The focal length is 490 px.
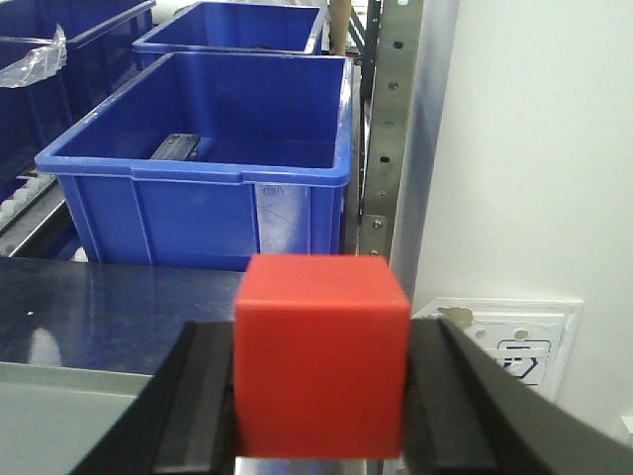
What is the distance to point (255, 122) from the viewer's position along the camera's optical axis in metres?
0.989

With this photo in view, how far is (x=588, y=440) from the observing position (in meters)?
0.074

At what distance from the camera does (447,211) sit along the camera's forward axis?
78.7 cm

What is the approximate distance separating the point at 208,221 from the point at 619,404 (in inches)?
33.64

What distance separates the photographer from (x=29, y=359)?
463mm

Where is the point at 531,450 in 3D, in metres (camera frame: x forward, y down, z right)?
(0.072, 0.033, 0.031)

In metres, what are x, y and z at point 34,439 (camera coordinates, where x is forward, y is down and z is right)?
(0.378, 0.166, -0.211)

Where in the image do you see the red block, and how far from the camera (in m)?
[321,336], 0.089 m

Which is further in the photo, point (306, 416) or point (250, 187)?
point (250, 187)

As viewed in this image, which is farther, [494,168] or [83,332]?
[494,168]

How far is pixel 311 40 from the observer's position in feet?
3.274

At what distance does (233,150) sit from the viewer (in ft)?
3.184

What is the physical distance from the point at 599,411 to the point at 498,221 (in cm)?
46.7

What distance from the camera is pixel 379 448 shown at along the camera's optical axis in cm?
10.0

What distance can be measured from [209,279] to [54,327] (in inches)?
6.47

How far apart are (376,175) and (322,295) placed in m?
0.598

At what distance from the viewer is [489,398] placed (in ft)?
0.277

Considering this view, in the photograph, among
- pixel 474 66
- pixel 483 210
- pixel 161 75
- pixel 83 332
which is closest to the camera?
pixel 83 332
